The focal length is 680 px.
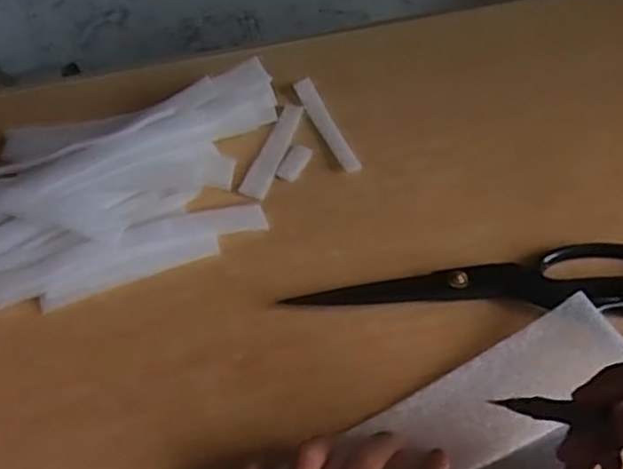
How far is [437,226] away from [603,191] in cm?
12.4

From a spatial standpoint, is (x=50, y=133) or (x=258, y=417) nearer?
(x=258, y=417)

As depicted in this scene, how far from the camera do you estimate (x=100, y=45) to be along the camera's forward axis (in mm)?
1271

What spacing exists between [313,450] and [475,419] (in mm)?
102

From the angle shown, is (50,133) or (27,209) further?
(50,133)

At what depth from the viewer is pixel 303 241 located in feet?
1.634

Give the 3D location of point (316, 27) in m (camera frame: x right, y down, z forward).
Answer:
(0.010, -0.405, 1.336)

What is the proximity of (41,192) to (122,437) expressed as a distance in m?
0.192

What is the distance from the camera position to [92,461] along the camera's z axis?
41.0cm

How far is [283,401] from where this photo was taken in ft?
1.407

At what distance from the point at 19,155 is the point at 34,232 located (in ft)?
0.301

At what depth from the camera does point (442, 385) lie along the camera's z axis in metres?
0.415

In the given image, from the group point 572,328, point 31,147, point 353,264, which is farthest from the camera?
point 31,147

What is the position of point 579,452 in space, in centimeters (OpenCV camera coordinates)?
(12.4, 10.1, 31.6)

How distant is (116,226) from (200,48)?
3.011 feet

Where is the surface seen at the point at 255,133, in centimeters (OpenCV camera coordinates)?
(-4.6, -8.2, 56.0)

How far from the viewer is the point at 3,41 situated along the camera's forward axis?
122.0 cm

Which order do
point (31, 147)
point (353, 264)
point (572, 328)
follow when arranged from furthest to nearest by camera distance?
point (31, 147)
point (353, 264)
point (572, 328)

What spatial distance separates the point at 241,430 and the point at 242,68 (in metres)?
0.290

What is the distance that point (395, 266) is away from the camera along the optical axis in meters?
0.477

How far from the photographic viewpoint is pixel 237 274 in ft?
1.593

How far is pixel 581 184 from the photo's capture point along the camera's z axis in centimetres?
50.7
